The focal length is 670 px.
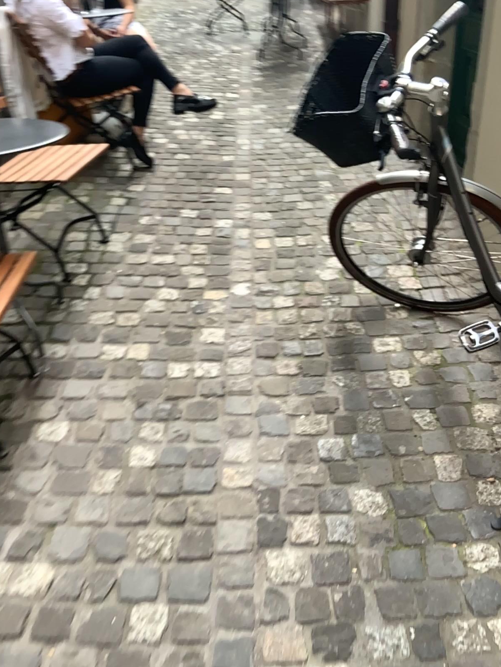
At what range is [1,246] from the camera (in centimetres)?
216

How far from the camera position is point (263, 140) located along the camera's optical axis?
4.43 m

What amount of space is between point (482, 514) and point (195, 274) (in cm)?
163

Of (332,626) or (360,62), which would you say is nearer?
(332,626)

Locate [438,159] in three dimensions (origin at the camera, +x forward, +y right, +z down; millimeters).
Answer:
(1974, 563, -523)

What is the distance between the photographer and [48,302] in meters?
2.73

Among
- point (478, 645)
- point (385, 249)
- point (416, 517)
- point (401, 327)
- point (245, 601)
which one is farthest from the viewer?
point (385, 249)

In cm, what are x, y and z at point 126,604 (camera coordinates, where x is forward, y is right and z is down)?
(162, -29, 65)

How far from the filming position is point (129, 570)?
1.70m

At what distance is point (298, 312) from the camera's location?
269 cm

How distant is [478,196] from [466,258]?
32cm

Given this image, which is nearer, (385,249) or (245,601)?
(245,601)

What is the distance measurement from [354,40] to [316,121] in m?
0.37

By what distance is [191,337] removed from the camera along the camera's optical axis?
2558 mm

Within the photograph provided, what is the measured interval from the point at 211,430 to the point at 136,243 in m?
1.35

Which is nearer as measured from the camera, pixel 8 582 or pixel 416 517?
pixel 8 582

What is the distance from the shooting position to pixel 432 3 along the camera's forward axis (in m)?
3.73

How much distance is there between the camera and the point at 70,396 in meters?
2.26

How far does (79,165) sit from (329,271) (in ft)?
3.82

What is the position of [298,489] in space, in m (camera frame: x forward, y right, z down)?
(1.92, 0.14, 0.44)

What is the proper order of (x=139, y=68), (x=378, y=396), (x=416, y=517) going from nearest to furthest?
(x=416, y=517) < (x=378, y=396) < (x=139, y=68)

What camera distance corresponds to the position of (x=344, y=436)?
2.09 metres

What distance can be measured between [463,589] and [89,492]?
103 centimetres
